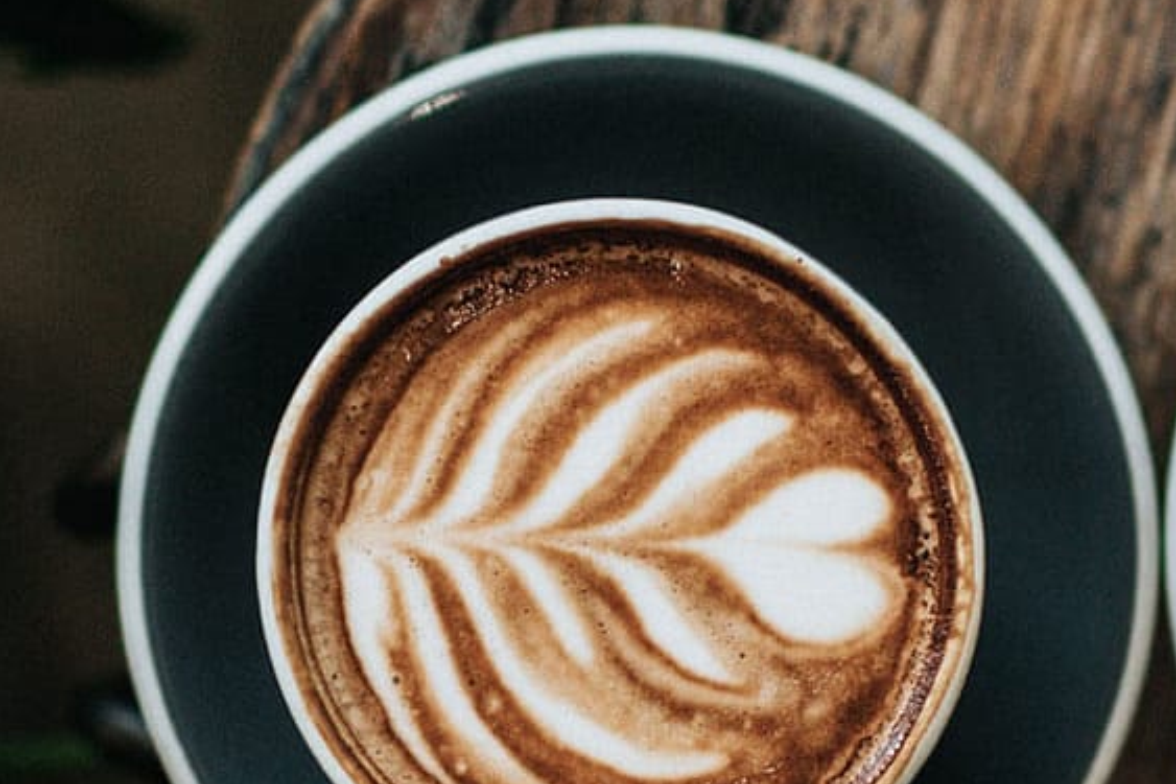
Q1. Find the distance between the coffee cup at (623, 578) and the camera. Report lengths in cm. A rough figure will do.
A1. The camera sees the coffee cup at (623, 578) at a depth of 36 centimetres.

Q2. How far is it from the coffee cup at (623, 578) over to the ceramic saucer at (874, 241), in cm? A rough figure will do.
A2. Taking depth into account, the coffee cup at (623, 578) and the ceramic saucer at (874, 241) are 6 centimetres apart.

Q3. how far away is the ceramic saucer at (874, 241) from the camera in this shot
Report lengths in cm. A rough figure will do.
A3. The camera sees the ceramic saucer at (874, 241) at a depth of 38 centimetres.

